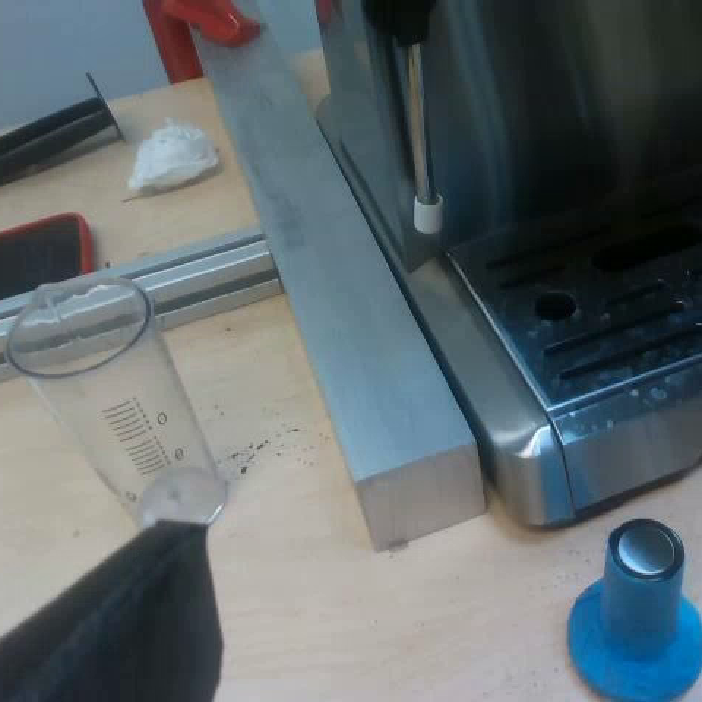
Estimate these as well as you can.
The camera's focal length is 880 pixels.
For the longest reach from an image edge to the crumpled white wad, should the arm enter from the right or left edge?
Right

Suppose someone rolled the square metal bar directly at the crumpled white wad. Would it head toward the right or left of the photo?
Left

The espresso machine near x=682, y=176 would fall on which page of a book spread, right or left, if the image is printed mirrored?
Left

Suppose two copies of the espresso machine near x=682, y=176 slid sideways at the same speed in opposite directions. Which way, right or left, is the one that exits the photo last going?
Left

Suppose a haze effect is added that grows stronger toward the bottom of the picture; which of the crumpled white wad or the square metal bar looks hazier?
The square metal bar

